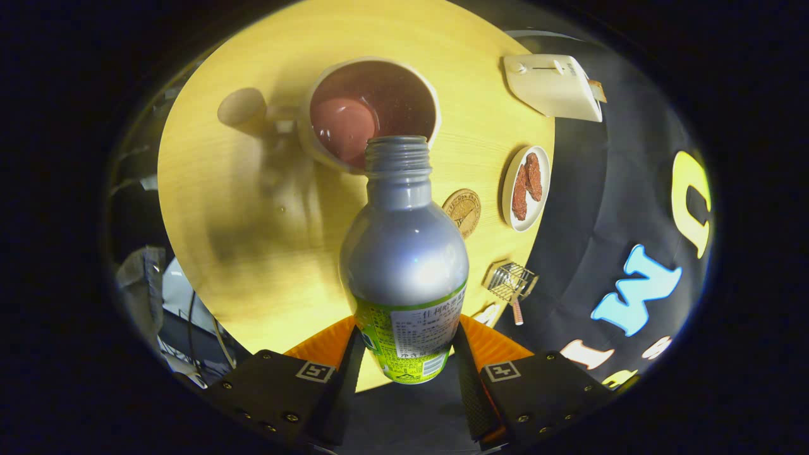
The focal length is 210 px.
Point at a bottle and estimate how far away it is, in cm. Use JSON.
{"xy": [403, 265], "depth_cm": 7.3}
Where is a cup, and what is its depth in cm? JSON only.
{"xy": [370, 114], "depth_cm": 17.3}
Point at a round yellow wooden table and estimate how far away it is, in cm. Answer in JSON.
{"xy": [253, 253], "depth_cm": 17.5}
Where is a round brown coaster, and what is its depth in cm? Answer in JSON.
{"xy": [462, 212], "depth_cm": 30.7}
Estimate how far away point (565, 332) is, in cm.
53.3
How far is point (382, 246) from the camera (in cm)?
7.4
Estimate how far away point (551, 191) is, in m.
0.544
